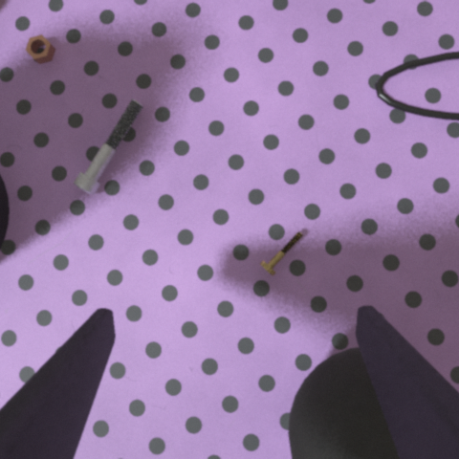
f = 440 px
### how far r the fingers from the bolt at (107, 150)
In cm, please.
Approximately 9.2 centimeters.

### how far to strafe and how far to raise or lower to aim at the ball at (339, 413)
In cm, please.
Right by 2.9 centimeters, then down by 2.2 centimeters.

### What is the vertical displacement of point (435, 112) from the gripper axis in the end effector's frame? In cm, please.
Up by 5.5 centimeters.

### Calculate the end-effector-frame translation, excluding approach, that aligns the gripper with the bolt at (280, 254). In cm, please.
Right by 1.8 centimeters, then up by 0.3 centimeters.

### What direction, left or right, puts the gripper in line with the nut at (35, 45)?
Left.

